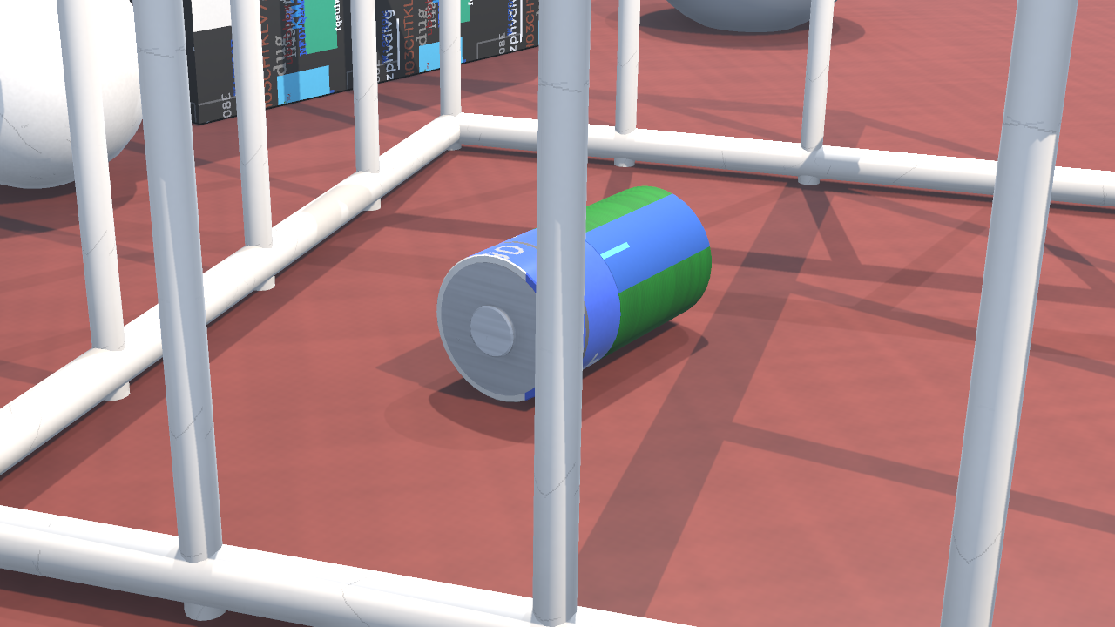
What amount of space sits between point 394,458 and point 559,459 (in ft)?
0.237

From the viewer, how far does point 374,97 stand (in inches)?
13.87

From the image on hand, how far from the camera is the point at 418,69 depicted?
490 mm

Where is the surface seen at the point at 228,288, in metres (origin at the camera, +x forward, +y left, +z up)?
(0.293, 0.062, 0.005)

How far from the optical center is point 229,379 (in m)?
0.271

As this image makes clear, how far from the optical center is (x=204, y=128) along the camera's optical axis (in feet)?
1.401

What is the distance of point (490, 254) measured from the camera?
0.256 meters

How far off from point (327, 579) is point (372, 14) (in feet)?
0.598

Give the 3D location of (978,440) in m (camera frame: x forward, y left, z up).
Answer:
(0.162, -0.044, -0.013)

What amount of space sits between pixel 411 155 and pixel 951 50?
0.242m

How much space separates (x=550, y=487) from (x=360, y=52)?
0.191 m

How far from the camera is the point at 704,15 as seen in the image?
1.824 ft

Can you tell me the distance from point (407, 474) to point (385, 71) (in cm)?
26.1

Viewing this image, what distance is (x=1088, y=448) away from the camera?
0.251 m

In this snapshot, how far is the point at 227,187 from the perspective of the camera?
37.6 cm

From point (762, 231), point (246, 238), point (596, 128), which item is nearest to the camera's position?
point (246, 238)

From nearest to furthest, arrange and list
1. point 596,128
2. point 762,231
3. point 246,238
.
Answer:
point 246,238
point 762,231
point 596,128

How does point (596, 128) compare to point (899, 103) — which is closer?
point (596, 128)

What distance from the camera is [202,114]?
0.429 meters

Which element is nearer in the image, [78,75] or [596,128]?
[78,75]

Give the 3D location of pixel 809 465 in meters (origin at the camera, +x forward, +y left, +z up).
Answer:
(0.244, -0.040, -0.024)

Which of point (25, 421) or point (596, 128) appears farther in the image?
point (596, 128)

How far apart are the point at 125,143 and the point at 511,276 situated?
0.153 metres
